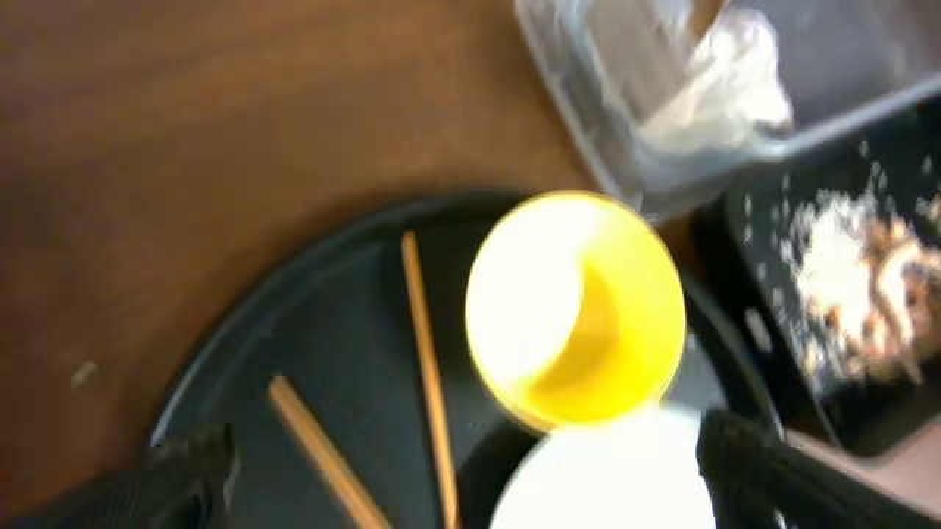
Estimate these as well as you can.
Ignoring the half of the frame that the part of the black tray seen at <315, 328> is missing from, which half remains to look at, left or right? left
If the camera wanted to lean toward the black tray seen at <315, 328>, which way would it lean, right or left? left
